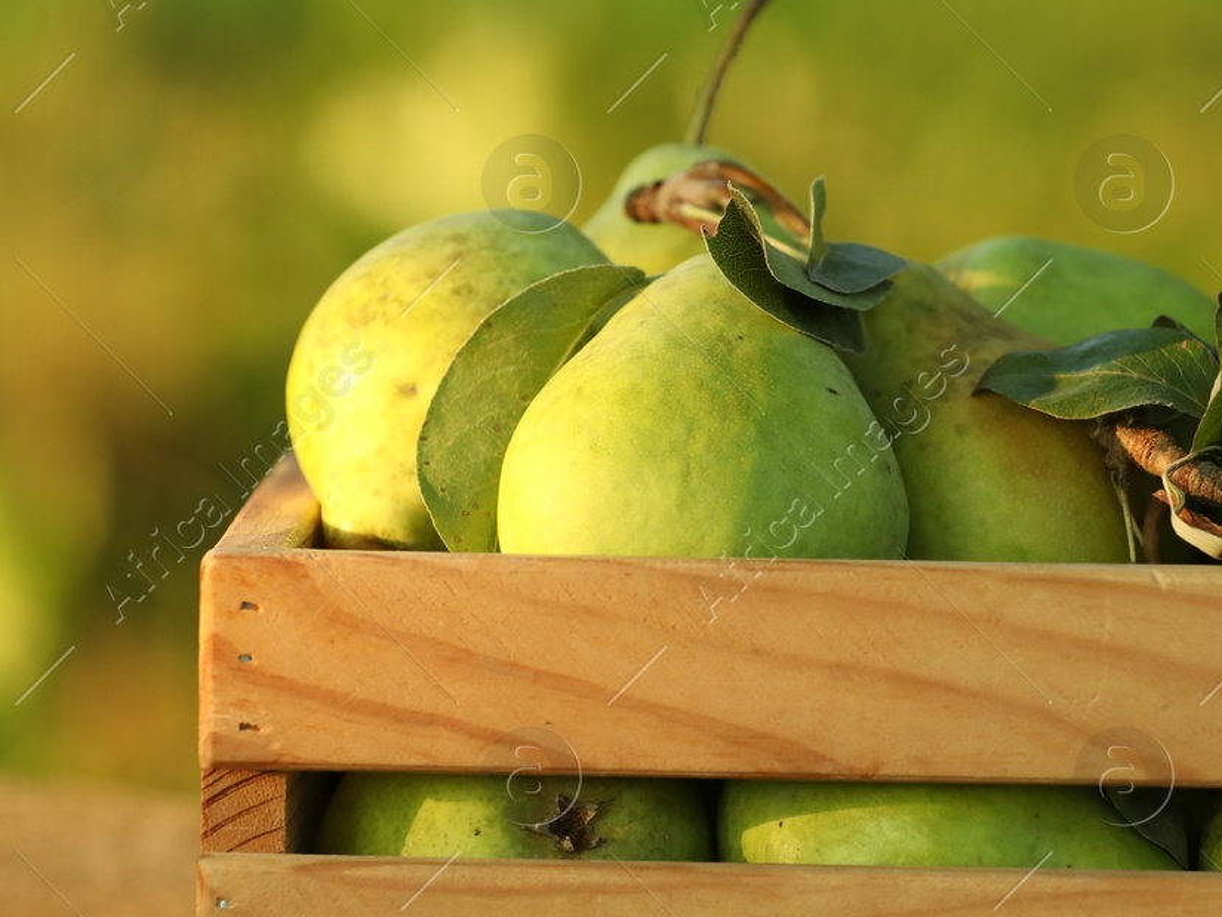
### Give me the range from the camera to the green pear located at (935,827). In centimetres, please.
51.5 centimetres

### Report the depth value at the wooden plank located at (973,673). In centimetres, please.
50.4 centimetres

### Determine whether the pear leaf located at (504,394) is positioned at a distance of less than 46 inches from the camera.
yes

